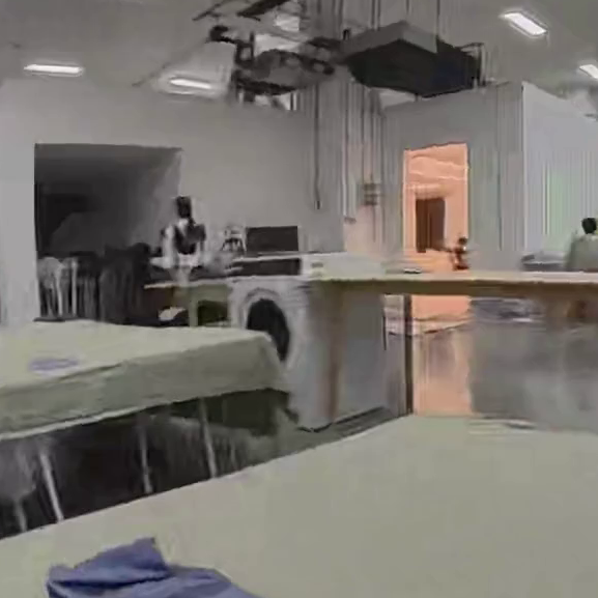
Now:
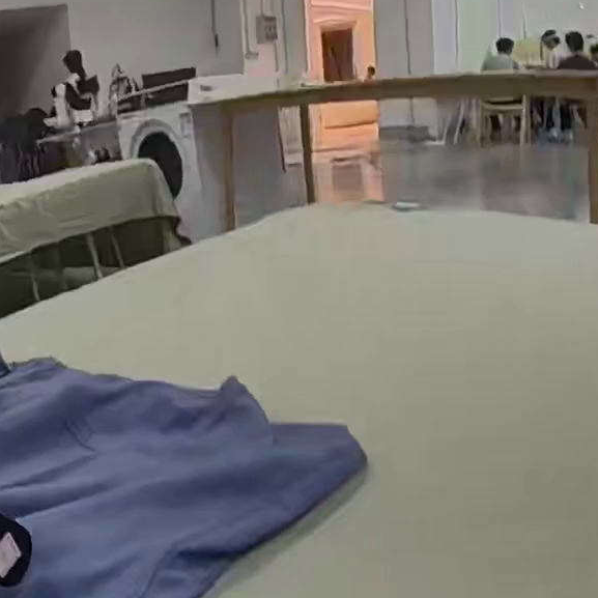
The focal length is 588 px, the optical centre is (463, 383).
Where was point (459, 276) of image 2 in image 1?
[584, 518]
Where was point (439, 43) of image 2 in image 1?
[529, 218]
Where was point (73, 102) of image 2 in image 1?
[180, 245]
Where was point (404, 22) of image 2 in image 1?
[496, 197]
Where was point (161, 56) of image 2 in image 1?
[266, 211]
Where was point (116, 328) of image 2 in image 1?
[266, 538]
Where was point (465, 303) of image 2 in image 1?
[594, 552]
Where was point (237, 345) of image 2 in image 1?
[392, 582]
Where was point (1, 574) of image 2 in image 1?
out of view
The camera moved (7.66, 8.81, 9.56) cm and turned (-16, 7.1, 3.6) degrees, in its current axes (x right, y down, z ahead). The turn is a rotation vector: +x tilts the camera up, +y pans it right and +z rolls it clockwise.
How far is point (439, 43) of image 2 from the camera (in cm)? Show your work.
Same point in image 1: (529, 218)
Lens distortion: too large to triangulate
Estimated depth: about 622.0 cm
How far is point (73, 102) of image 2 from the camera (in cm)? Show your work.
Same point in image 1: (180, 245)
Lens distortion: too large to triangulate
Estimated depth: about 438.2 cm
